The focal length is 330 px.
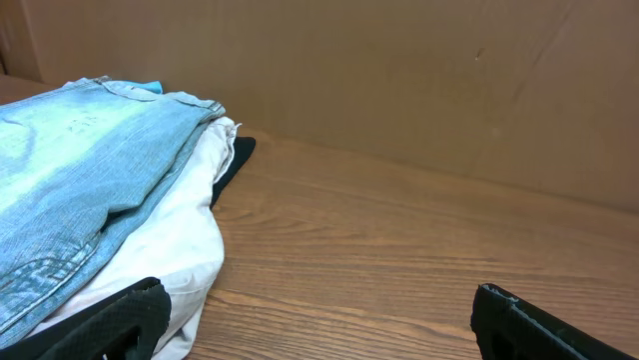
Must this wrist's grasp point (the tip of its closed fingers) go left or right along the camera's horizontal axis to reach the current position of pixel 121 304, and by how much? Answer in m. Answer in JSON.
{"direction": "left", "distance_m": 0.046}

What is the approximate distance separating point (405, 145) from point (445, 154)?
0.275ft

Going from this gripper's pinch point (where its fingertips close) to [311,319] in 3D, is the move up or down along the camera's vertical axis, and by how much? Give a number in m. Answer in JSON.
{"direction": "down", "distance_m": 0.089}

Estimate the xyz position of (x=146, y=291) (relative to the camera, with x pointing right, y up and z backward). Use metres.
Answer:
(-0.046, -0.029, -0.085)

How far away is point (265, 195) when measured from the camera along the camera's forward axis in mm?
433

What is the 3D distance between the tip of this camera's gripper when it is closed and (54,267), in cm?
22.2

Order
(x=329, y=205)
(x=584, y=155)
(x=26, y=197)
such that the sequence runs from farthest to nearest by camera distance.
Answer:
(x=584, y=155)
(x=329, y=205)
(x=26, y=197)

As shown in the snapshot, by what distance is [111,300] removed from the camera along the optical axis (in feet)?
0.245

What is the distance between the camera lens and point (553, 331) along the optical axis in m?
0.065

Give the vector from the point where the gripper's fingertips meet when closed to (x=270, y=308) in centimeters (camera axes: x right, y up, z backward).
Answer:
(-4.4, -7.8, -19.0)

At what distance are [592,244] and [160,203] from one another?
2.164ft

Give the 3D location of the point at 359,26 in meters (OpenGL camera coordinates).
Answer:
(0.061, 0.241, -0.504)

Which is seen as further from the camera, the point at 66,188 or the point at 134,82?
the point at 134,82

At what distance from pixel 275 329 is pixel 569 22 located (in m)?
0.607

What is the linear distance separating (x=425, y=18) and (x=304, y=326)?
1.534 ft

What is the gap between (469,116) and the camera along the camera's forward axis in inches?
23.17

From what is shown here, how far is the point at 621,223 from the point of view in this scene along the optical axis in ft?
2.116

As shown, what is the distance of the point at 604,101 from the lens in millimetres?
572

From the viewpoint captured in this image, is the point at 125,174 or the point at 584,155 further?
the point at 584,155

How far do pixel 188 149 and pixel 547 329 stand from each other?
1.292 feet

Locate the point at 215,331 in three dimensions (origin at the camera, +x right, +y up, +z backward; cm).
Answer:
(-8.4, -11.9, -25.5)

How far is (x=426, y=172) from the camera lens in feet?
2.070

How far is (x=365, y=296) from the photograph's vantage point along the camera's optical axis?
0.325m

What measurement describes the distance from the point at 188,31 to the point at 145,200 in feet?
1.077

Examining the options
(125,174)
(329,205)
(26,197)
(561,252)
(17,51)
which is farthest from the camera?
(17,51)

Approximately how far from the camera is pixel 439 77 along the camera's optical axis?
1.798 ft

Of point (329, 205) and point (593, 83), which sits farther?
point (593, 83)
